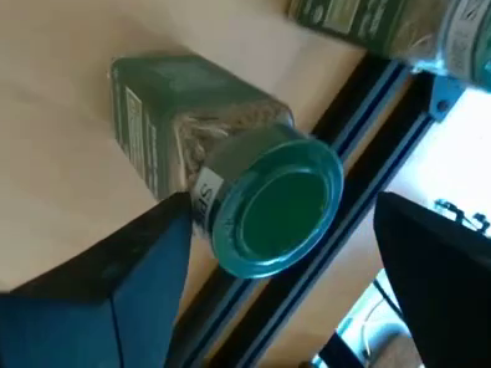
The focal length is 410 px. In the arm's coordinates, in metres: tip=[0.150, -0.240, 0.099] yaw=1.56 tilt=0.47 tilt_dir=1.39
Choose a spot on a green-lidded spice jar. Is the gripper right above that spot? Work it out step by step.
Green-lidded spice jar: pixel (211, 142)
Going straight down, the gripper lands at: (282, 208)
Offset right in the image ≈ -0.012 m
Offset up in the image ≈ 0.015 m
Image right, in the arm's axes = (cos(yaw), sin(yaw)) = (cos(1.56), sin(1.56)) = (0.011, 1.000)
Image up, in the arm's axes = (-sin(yaw), cos(yaw)) = (-1.000, 0.011)
Move = offset right × image right + offset up × image up = -0.012 × (0.011, 1.000) + 0.015 × (-1.000, 0.011) = (-0.015, -0.012) m
Goal = tip + move = (0.150, -0.240) + (-0.015, -0.012) = (0.135, -0.252) m
Distance to move = √((-0.015)² + (-0.012)²) = 0.019 m
Lined up (within 0.02 m)? 0.019 < 0.02, so yes
